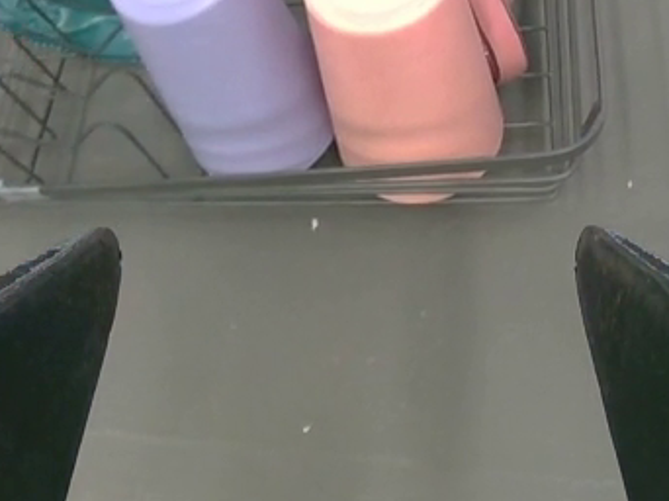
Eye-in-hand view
To measure how far the cup is from the gripper, holding the tape's zero end at the gripper, which way would the tape run as seen from the camera, right or left?
left
Relative to the cup, is a leftward gripper move in the camera view a move toward or away from it?
toward
Using clock directions with 12 straight ahead, is the dish rack at (45, 122) nearer 3 o'clock or 9 o'clock for someone in front of the camera facing it?
3 o'clock
